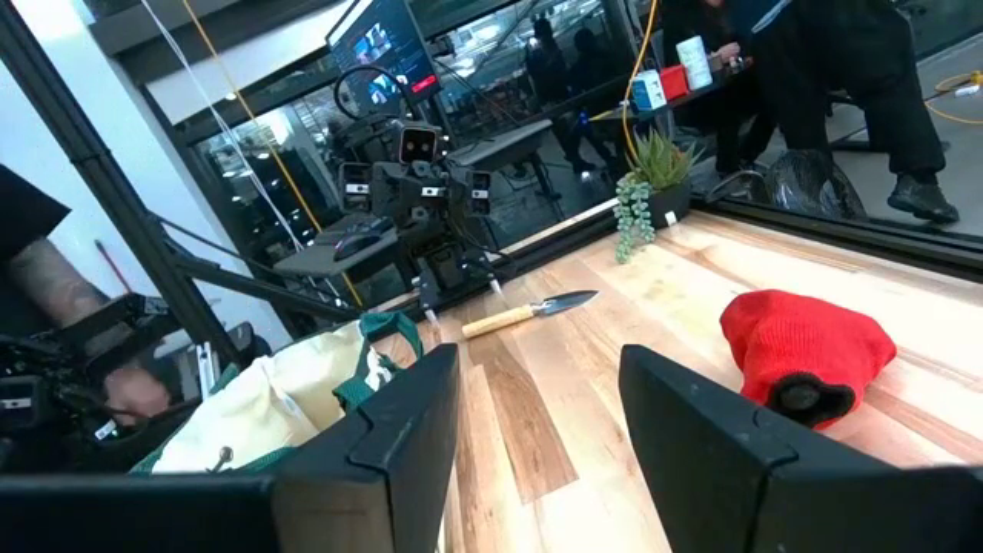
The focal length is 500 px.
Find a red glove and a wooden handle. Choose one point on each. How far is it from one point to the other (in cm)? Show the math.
Red glove: pixel (810, 347), depth ~ 28.1 cm
Wooden handle: pixel (519, 314), depth ~ 61.3 cm
Difference in the image plane ~ 15.3 cm
Depth difference = 61.3 - 28.1 = 33.2 cm
Total distance = sqrt(difference in the image plane**2 + depth difference**2) = sqrt(15.3**2 + 33.2**2) = 36.6 cm
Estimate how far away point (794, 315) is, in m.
0.305
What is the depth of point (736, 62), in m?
2.381
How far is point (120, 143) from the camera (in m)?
3.274
